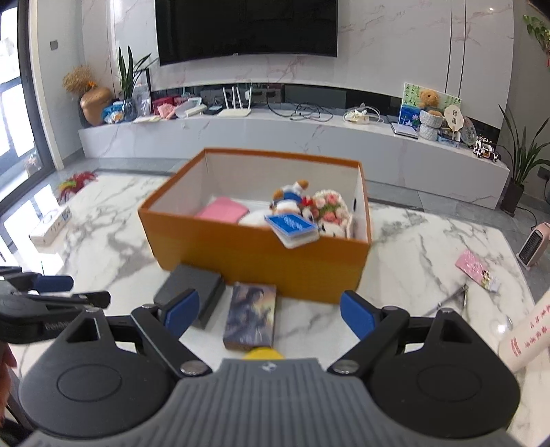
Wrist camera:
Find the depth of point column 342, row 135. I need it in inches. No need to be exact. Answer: Its depth is about 52 in.
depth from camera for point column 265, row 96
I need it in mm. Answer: Depth: 1488 mm.
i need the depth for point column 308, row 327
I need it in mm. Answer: Around 306 mm.
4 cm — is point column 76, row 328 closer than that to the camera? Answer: no
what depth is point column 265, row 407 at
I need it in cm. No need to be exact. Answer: Close to 4 cm.
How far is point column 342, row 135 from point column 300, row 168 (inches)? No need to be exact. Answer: ~40 in
